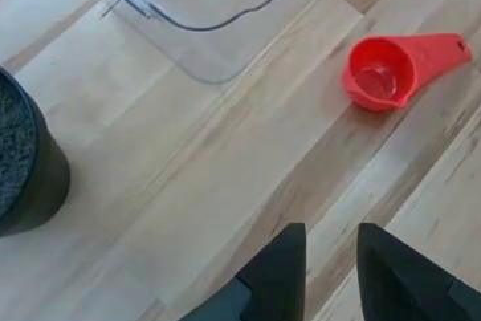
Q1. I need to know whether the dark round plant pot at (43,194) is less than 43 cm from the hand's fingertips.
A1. yes

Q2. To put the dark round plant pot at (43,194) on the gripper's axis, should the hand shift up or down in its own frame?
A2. down

